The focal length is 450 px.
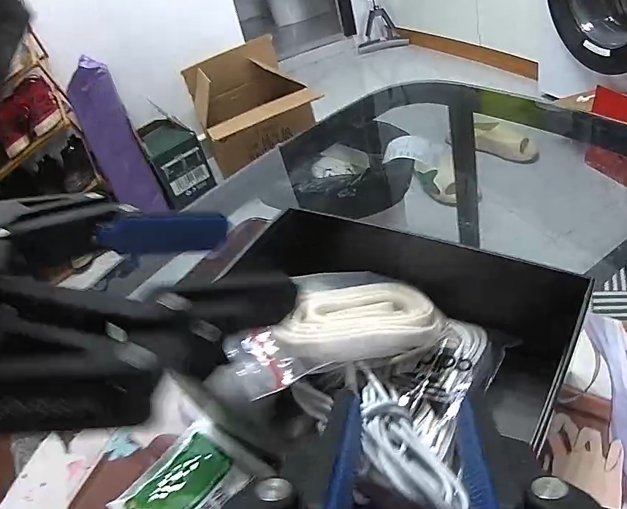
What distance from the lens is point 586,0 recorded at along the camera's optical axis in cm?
102.7

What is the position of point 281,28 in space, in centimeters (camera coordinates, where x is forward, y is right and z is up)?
(222.1, -22.4, 122.3)

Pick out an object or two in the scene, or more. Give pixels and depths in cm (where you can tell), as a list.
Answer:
- black box (563, 345)
- green-labelled packet (183, 472): 22.5 cm

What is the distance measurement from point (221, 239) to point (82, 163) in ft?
4.25

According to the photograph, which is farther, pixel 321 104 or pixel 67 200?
pixel 321 104

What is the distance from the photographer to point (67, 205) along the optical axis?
6.95 inches

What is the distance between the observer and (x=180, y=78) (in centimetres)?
143.9

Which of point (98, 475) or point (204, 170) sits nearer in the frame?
point (98, 475)

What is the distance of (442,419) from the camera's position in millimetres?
185

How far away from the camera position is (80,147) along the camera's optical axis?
126.8 centimetres

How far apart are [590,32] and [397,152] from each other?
982mm

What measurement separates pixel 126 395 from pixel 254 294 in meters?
0.06

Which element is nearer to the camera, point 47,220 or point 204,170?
point 47,220

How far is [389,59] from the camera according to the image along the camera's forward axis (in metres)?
2.03

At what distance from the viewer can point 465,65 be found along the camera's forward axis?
179.1cm

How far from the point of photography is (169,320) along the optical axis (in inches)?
4.73

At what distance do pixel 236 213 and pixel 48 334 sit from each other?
387 millimetres

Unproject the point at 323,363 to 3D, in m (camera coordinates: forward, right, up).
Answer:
(0.191, 0.004, -0.047)
